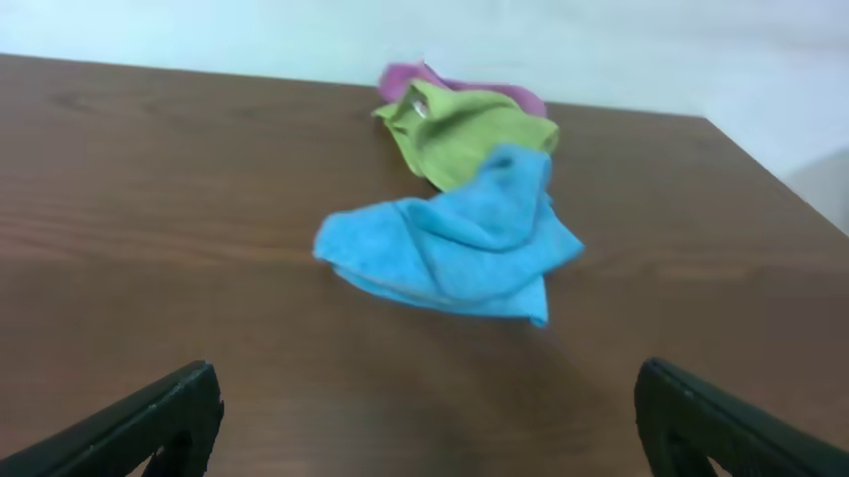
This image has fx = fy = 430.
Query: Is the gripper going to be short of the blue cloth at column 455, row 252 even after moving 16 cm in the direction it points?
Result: yes
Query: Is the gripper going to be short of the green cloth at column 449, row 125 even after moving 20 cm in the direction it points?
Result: yes
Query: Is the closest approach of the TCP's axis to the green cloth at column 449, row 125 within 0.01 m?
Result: no
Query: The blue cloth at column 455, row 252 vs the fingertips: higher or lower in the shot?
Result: In the shot, the blue cloth at column 455, row 252 appears higher than the fingertips.
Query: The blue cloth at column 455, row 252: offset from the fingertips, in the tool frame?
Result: The hand-frame displacement from the fingertips to the blue cloth at column 455, row 252 is 27 mm right, 87 mm down and 245 mm forward.
